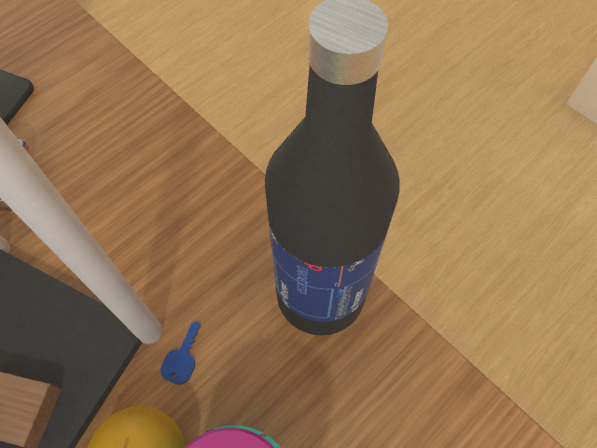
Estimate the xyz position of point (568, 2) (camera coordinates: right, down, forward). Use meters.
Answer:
(0.825, -0.677, 1.713)

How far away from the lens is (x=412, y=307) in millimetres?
1282

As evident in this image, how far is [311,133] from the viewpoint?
26.0cm

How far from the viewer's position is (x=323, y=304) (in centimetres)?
39.3

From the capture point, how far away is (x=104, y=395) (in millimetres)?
435

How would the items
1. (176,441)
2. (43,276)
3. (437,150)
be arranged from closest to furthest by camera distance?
(176,441), (43,276), (437,150)

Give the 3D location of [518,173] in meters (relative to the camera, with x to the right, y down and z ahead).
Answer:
(0.565, -0.131, 1.441)

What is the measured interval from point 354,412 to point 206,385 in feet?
0.391

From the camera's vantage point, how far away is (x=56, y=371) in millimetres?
439

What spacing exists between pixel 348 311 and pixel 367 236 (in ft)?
0.433

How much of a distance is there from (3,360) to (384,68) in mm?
1365

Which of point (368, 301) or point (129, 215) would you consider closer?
point (368, 301)

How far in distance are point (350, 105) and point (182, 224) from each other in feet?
1.015

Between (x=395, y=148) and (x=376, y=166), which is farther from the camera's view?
(x=395, y=148)

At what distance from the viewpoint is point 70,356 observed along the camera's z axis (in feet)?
1.460

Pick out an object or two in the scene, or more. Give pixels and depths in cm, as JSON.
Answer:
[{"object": "key", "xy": [181, 359], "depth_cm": 45.2}]

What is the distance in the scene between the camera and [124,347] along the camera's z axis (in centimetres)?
44.8

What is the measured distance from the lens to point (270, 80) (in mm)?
1578
